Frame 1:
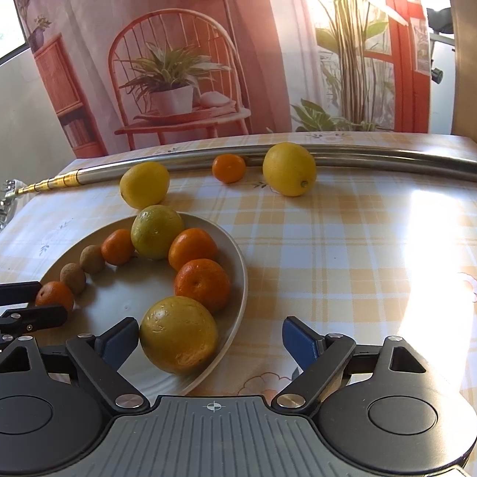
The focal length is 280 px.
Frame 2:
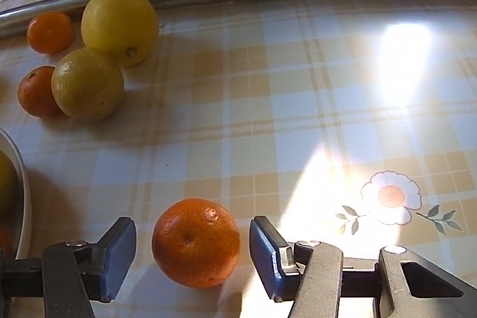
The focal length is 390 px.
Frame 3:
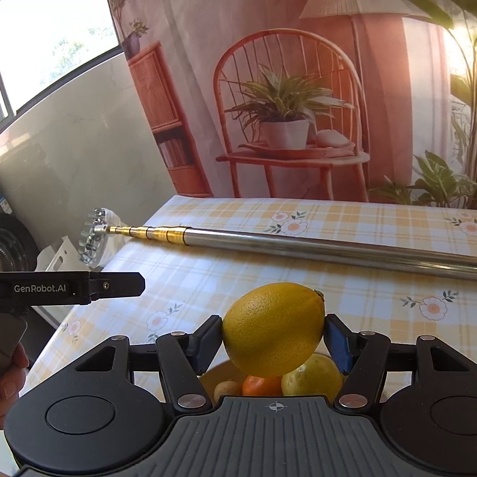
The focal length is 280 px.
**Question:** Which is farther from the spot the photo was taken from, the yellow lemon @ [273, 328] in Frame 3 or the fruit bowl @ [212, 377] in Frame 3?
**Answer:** The fruit bowl.

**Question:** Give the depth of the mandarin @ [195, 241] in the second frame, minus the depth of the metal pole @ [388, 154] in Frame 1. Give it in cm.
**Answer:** -13.0 cm.

